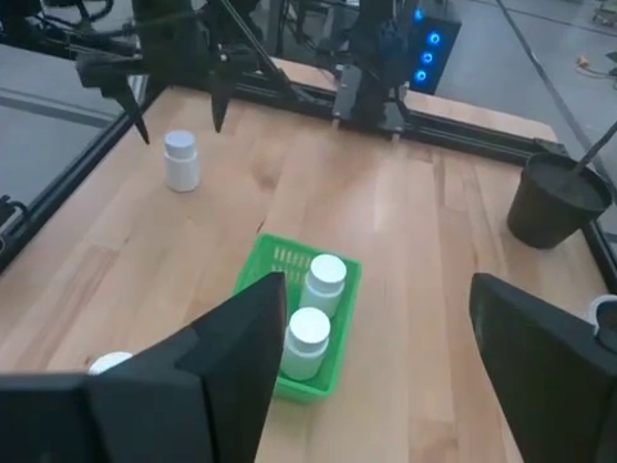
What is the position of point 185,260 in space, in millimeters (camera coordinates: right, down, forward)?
(-139, 33, 485)

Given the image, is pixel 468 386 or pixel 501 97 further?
pixel 501 97

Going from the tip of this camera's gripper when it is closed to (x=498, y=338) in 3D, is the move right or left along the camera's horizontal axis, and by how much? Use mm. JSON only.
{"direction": "right", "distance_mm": 23}

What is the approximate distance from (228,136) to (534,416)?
636 mm

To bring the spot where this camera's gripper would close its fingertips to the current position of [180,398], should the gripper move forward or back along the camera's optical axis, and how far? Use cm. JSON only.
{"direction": "back", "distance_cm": 5.3}

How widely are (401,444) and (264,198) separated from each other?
13.54 inches

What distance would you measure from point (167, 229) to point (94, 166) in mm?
154

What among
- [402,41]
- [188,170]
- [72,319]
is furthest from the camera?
[402,41]

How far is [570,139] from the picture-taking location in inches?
100.01

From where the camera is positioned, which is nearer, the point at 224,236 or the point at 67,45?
the point at 224,236

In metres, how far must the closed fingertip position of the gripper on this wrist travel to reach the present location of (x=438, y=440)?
0.347

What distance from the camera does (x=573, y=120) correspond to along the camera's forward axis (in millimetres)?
2741

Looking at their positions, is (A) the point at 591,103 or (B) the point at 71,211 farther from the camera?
(A) the point at 591,103

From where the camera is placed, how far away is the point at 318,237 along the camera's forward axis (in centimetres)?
54.0

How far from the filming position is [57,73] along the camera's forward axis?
2.189 m

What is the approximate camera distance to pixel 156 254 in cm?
48.5

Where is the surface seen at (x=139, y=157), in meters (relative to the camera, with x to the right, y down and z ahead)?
(-0.234, -0.103, 0.595)

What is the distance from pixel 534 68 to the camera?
3.298m

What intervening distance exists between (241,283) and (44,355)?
0.183m

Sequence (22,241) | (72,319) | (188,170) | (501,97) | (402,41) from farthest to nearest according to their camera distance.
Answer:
(501,97) → (402,41) → (188,170) → (22,241) → (72,319)

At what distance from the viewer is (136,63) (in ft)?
1.458

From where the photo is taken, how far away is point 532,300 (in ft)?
0.274

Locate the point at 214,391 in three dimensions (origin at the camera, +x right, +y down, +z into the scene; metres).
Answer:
(-0.014, 0.024, 0.064)

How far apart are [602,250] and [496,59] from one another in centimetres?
327.7

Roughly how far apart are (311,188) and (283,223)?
0.084 m

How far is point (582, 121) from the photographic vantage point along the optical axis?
9.017 ft

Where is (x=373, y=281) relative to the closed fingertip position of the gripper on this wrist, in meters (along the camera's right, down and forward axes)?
(0.062, 0.042, 0.397)
